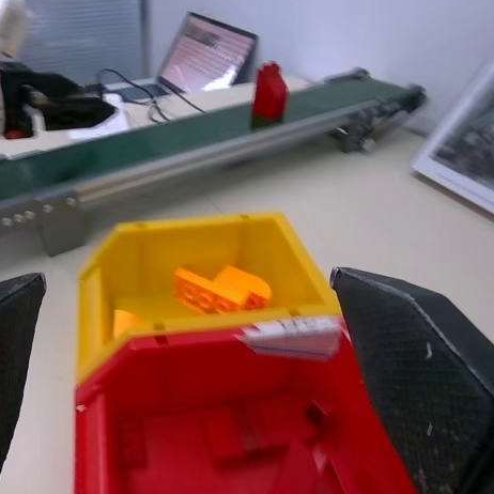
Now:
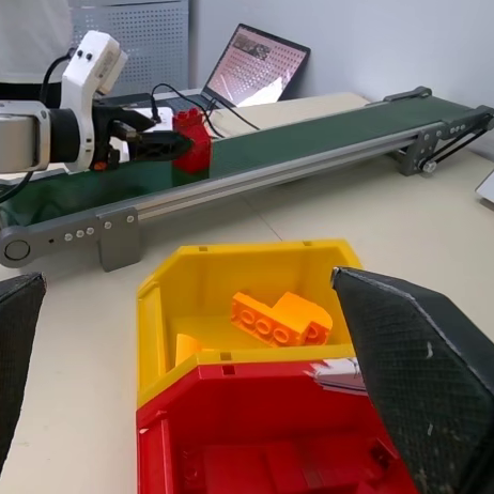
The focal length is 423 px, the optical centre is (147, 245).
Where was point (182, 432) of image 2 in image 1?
[120, 407]
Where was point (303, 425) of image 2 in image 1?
[239, 391]
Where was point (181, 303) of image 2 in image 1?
[123, 282]
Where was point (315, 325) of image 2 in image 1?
[254, 295]
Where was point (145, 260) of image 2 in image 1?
[91, 243]
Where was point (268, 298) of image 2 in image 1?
[208, 272]
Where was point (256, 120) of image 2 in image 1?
[202, 103]
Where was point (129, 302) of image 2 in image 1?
[71, 284]
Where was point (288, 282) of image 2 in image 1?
[227, 256]
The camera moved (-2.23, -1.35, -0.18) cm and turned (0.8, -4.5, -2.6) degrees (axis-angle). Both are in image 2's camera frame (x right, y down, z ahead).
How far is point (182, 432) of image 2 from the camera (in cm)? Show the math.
Match in image 1: (120, 407)
Lens distortion: small
Without the rotation = (120, 407) rotated by (-0.8, 4.5, 2.6) degrees = (146, 413)
Shift in x = 146 - 182 = -36 px
Pixels from centre = 146 - 147 = -1 px
Depth = (focal length × move right - pixels from centre × move ahead) / shift = (423 × (-2.23) - (-1) × (-0.18)) / (-36) = (-943.29 - 0.18) / (-36) = -943.47 / (-36) = 26.2 cm
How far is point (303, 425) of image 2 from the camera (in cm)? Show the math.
Match in image 1: (239, 391)
Lens distortion: small
Without the rotation = (239, 391) rotated by (-0.8, 4.5, 2.6) degrees = (268, 406)
Shift in x = 268 - 303 = -35 px
Pixels from centre = 268 - 147 = 121 px
Depth = (focal length × move right - pixels from centre × move ahead) / shift = (423 × (-2.23) - 121 × (-0.18)) / (-35) = (-943.29 - (-21.78)) / (-35) = -921.51 / (-35) = 26.3 cm
